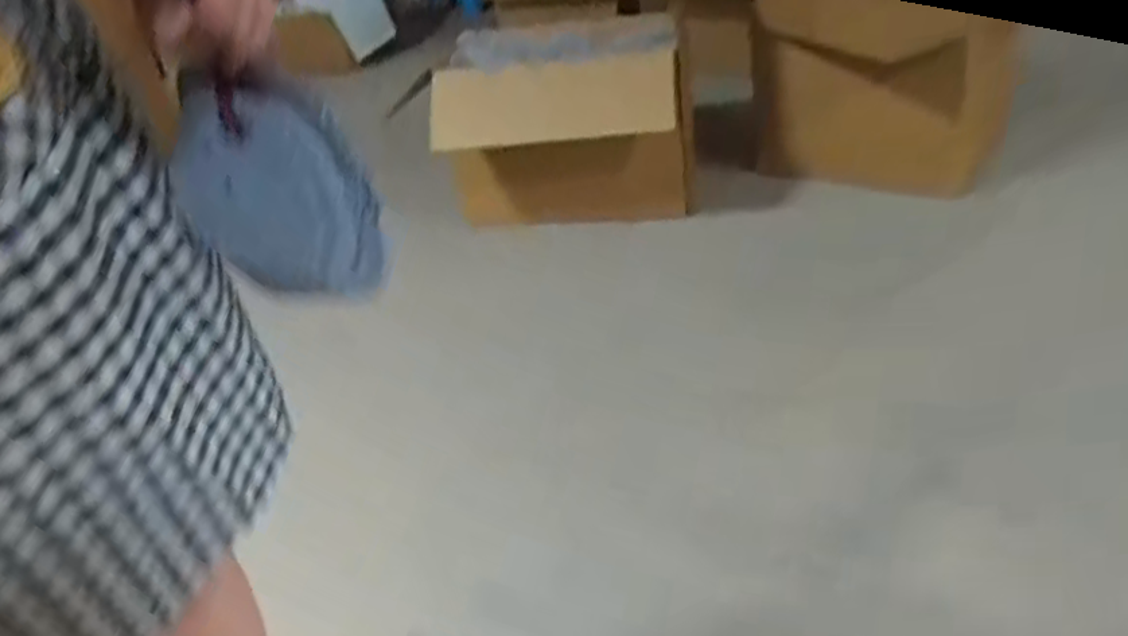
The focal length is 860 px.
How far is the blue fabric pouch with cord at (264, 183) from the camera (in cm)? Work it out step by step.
Edges: (278, 77), (278, 291)
Physical size ≈ 14.1 cm
Apparent size = 291 - 77 = 214 px
Distance from the camera = focal length * physical size / apparent size = 860 * 14.1 / 214 = 56.7 cm
